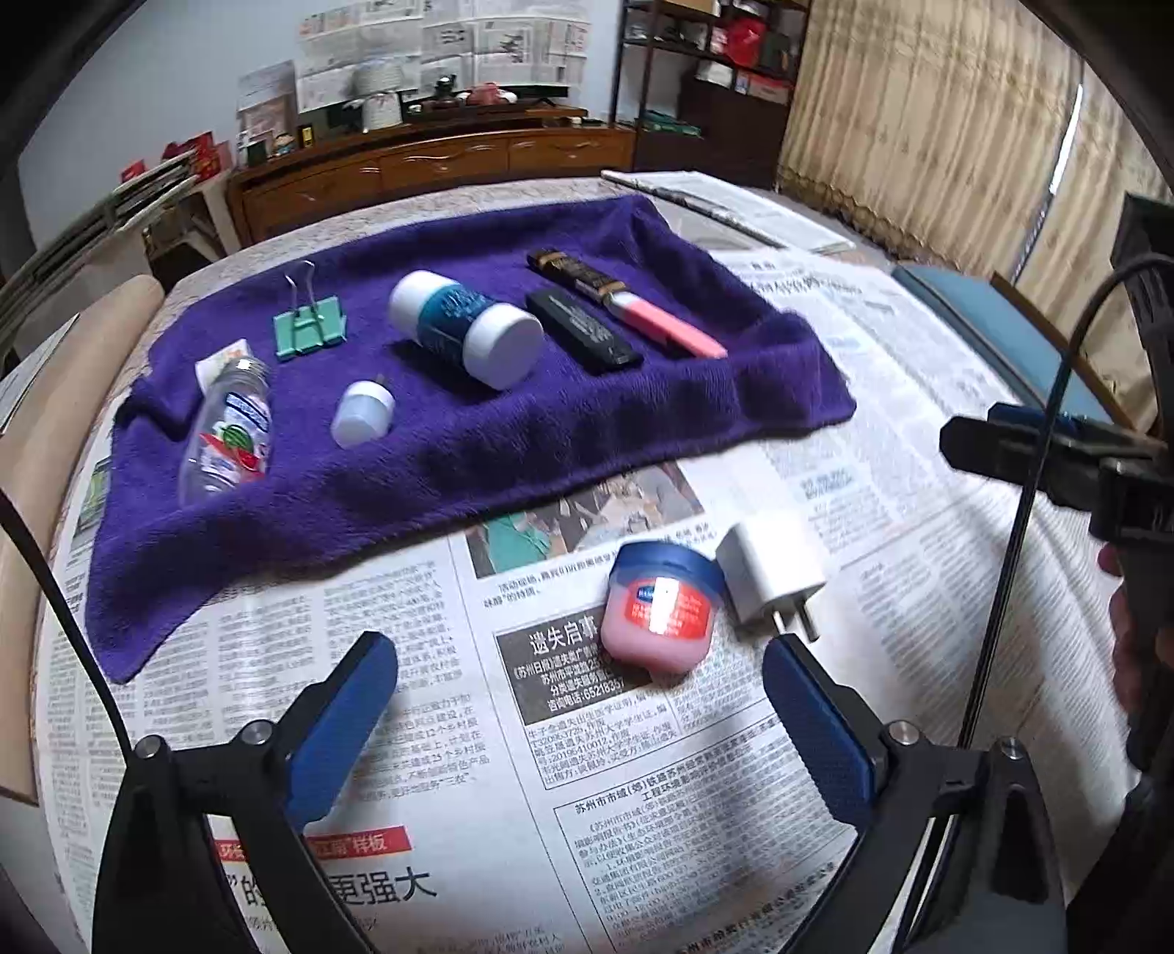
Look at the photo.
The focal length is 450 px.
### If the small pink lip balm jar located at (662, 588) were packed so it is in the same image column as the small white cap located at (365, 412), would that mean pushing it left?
yes

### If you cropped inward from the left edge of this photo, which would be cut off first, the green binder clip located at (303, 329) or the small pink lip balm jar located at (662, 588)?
the green binder clip

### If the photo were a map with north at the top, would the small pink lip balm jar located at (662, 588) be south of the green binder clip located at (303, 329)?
yes

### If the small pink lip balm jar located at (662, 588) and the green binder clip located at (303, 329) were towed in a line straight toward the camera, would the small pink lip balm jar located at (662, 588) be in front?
yes

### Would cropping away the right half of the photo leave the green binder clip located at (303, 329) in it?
yes

